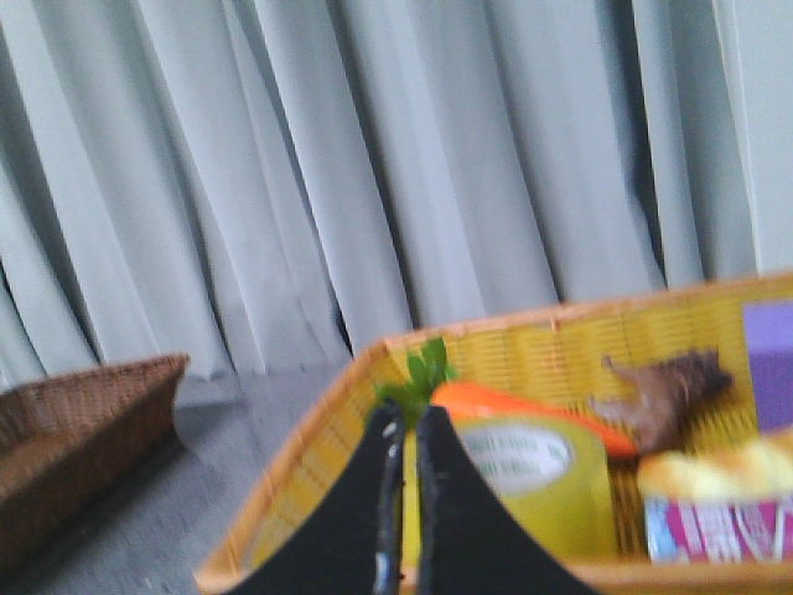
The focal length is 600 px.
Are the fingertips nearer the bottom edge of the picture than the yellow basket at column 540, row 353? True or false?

True.

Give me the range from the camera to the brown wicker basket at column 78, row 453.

Around 46.6 cm.

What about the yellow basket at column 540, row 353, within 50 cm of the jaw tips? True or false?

True.

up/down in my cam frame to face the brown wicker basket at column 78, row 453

Down.

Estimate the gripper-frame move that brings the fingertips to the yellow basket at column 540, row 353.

11.2 cm right, then 14.4 cm down, then 32.0 cm forward.

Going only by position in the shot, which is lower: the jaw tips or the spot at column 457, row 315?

The jaw tips.

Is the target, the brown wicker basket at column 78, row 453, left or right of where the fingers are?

Left.

